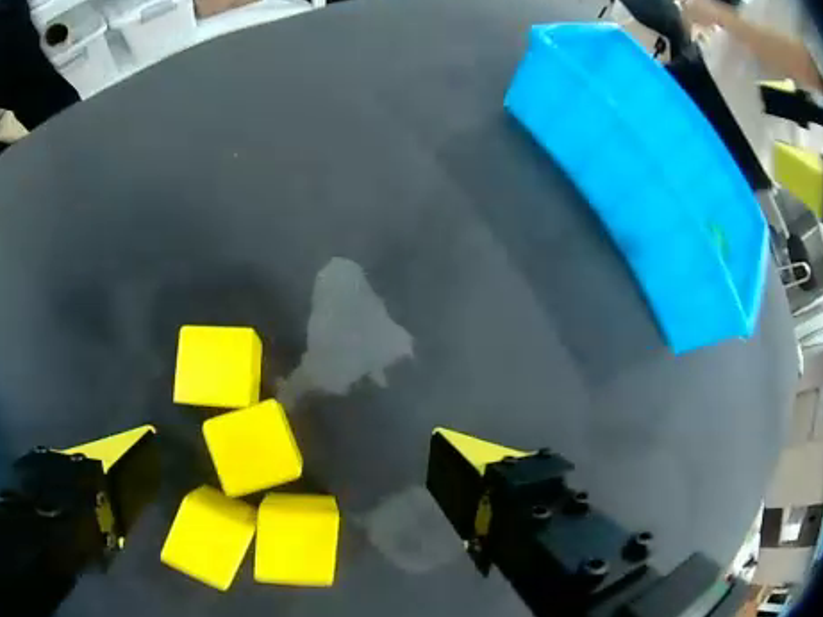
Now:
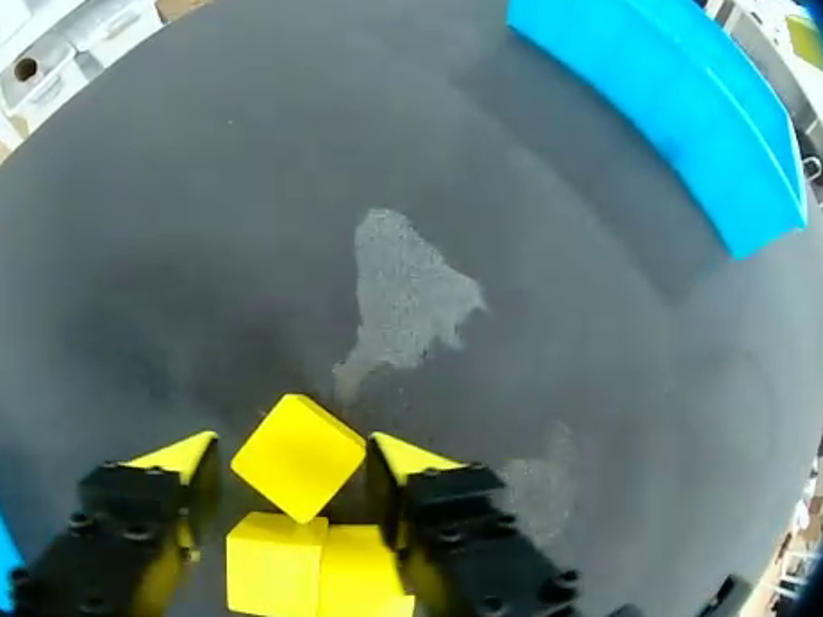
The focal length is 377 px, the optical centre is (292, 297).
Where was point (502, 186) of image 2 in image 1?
[454, 256]
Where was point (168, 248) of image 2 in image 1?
[158, 254]
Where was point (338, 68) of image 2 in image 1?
[337, 122]
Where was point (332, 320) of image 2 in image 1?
[282, 343]
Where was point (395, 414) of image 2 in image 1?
[318, 430]
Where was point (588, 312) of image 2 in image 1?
[507, 378]
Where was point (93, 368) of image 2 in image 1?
[74, 342]
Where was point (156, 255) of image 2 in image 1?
[146, 258]
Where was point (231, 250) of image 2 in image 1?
[210, 267]
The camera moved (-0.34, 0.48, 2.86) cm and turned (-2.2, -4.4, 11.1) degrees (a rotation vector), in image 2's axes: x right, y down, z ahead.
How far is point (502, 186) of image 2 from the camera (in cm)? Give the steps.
Same point in image 1: (454, 256)
Lens distortion: too large to triangulate
Depth ~ 14.5 cm
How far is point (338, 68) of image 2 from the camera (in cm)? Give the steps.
Same point in image 1: (337, 122)
Lens distortion: too large to triangulate
Depth ~ 17.6 cm
